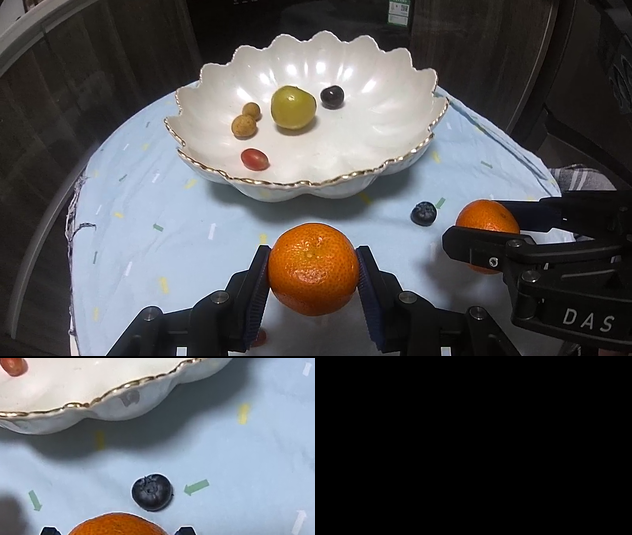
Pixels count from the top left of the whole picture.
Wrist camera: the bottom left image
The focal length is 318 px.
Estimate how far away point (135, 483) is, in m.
0.18
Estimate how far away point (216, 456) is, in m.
0.18
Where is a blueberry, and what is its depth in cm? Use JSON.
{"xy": [153, 491], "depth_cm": 17.1}
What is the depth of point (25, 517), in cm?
19.4
